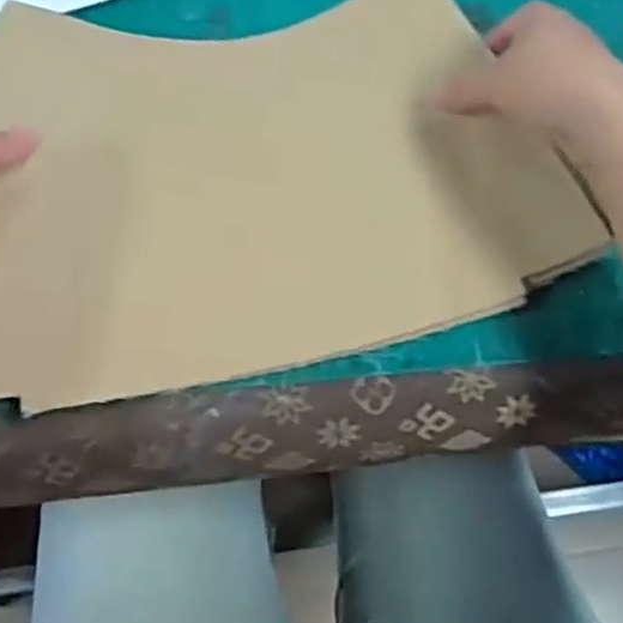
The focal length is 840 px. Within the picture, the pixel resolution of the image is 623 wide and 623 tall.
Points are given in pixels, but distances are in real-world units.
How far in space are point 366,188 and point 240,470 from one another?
164 mm

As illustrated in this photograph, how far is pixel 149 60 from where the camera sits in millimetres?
469

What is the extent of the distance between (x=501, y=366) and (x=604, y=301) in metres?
0.066

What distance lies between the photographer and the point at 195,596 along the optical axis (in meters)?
0.549

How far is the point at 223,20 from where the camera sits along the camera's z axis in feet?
1.659

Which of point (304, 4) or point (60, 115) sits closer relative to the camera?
point (60, 115)

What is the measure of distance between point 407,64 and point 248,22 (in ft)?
0.357

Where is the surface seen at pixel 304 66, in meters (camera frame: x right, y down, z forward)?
(-0.004, -0.142, 0.477)

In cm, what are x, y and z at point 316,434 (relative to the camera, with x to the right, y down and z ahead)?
(0.3, 6.0, 42.8)

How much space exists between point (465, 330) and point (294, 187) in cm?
12.4

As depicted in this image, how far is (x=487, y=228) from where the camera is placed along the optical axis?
17.27 inches

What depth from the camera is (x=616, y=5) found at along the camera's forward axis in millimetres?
509

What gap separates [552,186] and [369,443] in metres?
0.163

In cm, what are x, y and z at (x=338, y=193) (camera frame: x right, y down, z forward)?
(1.5, -6.6, 46.5)

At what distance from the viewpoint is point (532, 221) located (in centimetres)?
43.0

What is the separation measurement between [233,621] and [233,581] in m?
0.023

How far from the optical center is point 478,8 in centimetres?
50.8

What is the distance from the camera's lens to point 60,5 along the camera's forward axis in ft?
1.642

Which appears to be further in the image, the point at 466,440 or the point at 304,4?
the point at 304,4

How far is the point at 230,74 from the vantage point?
1.562 ft
